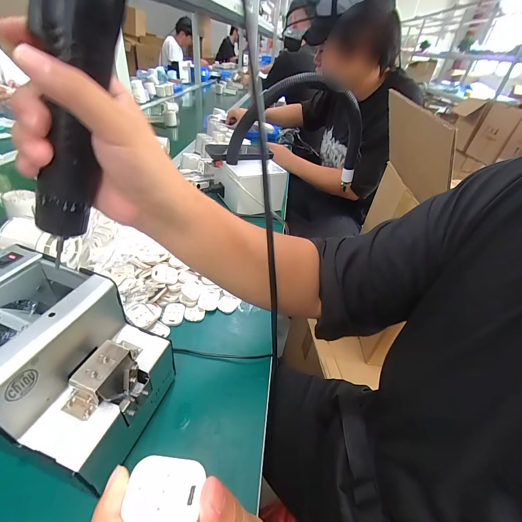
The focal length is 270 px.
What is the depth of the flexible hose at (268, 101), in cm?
61.7
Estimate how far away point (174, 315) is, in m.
0.415
